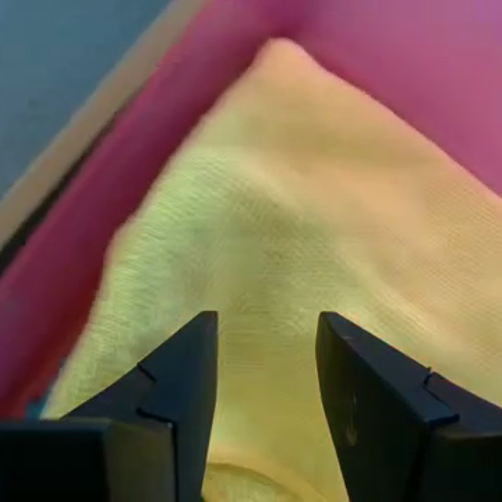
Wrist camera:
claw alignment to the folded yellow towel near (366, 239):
1.2 inches right and 0.5 inches up
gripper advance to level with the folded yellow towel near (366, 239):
1.4 inches
